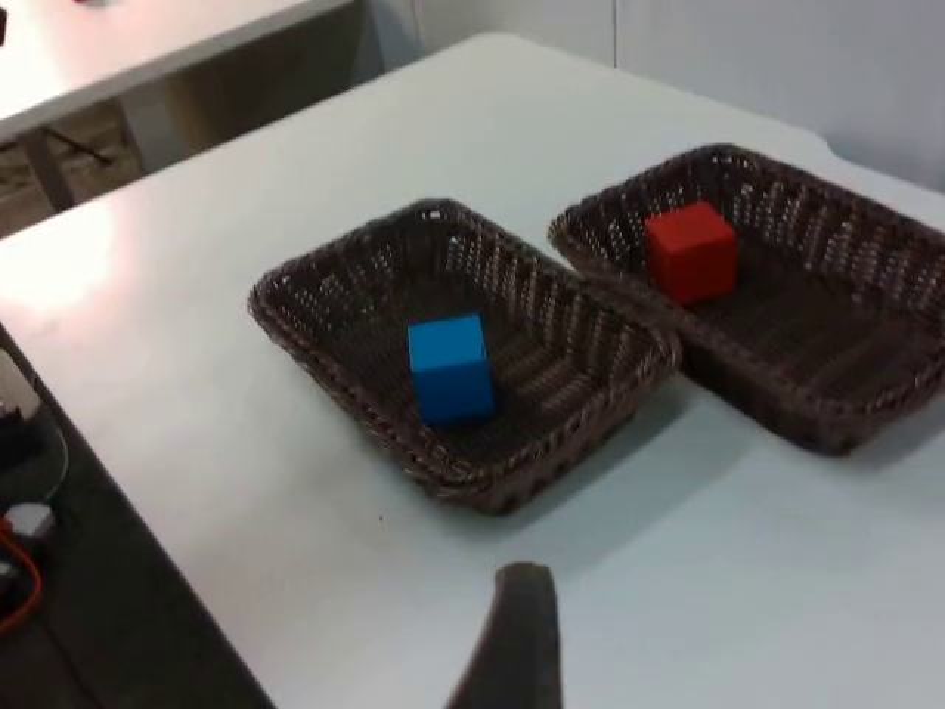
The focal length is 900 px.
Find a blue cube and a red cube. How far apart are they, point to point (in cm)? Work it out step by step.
Blue cube: pixel (448, 347), depth ≈ 58.8 cm
Red cube: pixel (690, 242), depth ≈ 63.4 cm
Difference across the image ≈ 18.5 cm
Depth difference = 63.4 − 58.8 = 4.6 cm
Total distance = √(difference across the image² + depth difference²) = √(18.5² + 4.6²) = 19.1 cm
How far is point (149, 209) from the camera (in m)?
0.905
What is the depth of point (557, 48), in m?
1.084
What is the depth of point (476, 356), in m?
0.578
